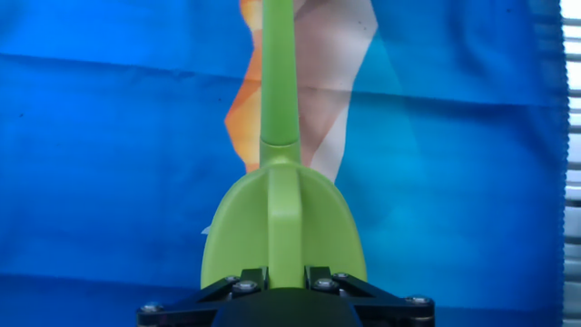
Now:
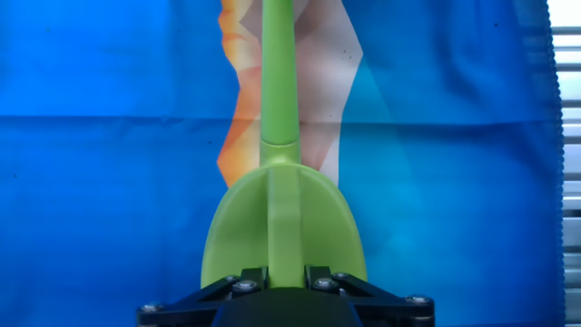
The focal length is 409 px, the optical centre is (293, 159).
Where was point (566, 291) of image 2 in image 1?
[566, 282]
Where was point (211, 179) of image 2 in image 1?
[215, 136]
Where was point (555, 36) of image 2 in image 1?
[565, 26]
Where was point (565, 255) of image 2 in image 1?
[565, 246]
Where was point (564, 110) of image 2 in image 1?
[571, 99]
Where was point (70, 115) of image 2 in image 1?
[81, 61]
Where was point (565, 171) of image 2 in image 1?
[569, 159]
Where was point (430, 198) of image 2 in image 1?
[434, 174]
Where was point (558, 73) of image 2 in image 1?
[568, 61]
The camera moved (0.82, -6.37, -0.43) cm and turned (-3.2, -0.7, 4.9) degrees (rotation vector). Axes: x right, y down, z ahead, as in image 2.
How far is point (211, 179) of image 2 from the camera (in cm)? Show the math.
In image 1: (215, 136)
Lens distortion: small
Corrected for the turn = (215, 136) rotated by (3.2, 0.7, -4.9) degrees = (217, 120)
Shift in y = 120 − 179 = -59 px
Pixels from centre = 120 − 159 = -39 px
Depth = (focal length × move down − pixels from centre × move ahead) ÷ shift = (409 × (-6.37) − (-39) × (-0.43)) ÷ (-59) = (-2605.33 − 16.77) ÷ (-59) = -2622.1 ÷ (-59) = 44.4 cm
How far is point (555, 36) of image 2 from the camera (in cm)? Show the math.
In image 1: (565, 26)
Lens distortion: small
Corrected for the turn = (565, 26) rotated by (3.2, 0.7, -4.9) degrees = (565, -25)
Shift in y = -25 − 36 = -61 px
Pixels from centre = -25 − 159 = -184 px
Depth = (focal length × move down − pixels from centre × move ahead) ÷ shift = (409 × (-6.37) − (-184) × (-0.43)) ÷ (-61) = (-2605.33 − 79.12) ÷ (-61) = -2684.45 ÷ (-61) = 44.0 cm
